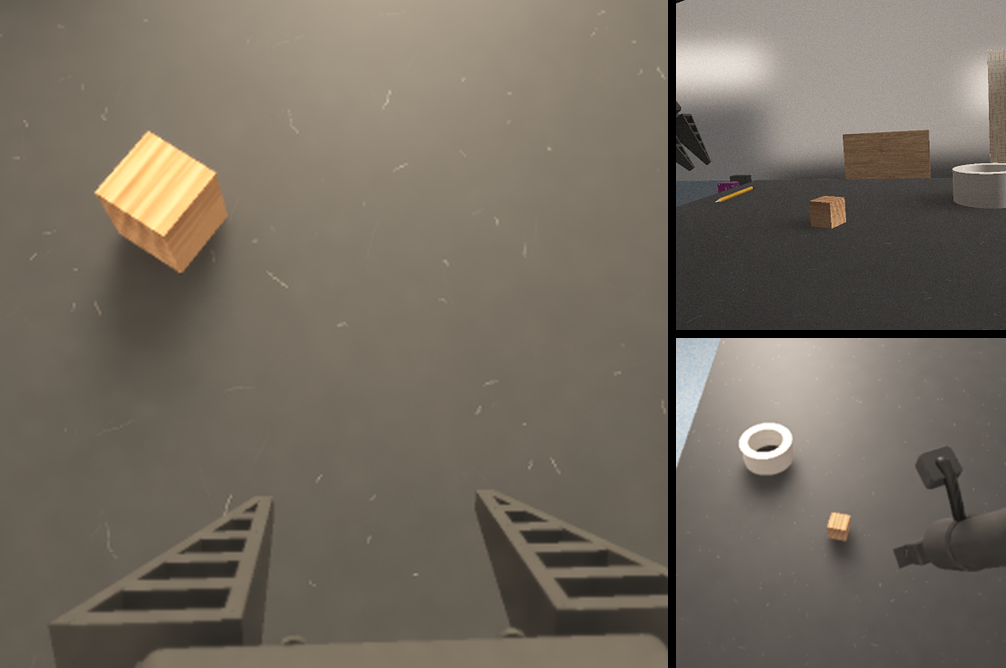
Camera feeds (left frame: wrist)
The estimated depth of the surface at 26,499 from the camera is 26.7 centimeters.
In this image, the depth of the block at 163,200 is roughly 27.4 centimeters.
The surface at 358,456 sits 27.4 centimeters from the camera.
